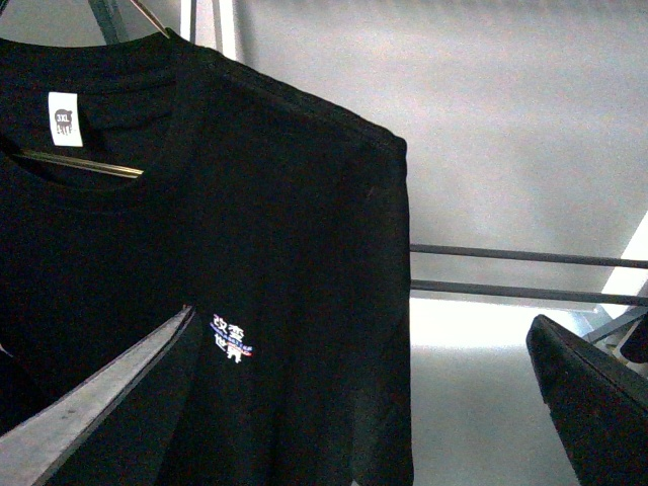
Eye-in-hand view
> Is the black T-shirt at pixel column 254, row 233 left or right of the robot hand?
Left.
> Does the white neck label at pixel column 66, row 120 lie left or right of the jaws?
Left.
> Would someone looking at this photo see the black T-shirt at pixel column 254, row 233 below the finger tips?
No.
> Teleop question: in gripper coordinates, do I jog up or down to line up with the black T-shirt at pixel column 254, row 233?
Down.
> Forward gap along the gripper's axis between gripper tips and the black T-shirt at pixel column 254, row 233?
5.7 inches.
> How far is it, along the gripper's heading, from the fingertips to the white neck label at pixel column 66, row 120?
6.9 inches.
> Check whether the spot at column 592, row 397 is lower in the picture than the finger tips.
Yes.
